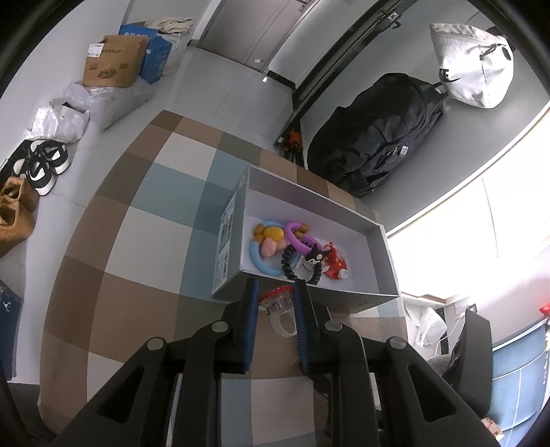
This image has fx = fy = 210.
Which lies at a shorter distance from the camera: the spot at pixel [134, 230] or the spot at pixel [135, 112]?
It looks like the spot at pixel [134, 230] is nearer.

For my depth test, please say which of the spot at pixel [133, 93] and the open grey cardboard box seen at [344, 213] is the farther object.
the spot at pixel [133, 93]

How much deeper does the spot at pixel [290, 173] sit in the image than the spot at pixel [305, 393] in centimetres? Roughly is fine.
Around 16 cm deeper.

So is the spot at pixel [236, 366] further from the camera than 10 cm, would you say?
No.

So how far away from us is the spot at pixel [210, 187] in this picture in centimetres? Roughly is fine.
The depth is 22 cm.

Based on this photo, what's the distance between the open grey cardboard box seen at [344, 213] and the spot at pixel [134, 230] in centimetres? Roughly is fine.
I'd say 21 cm.

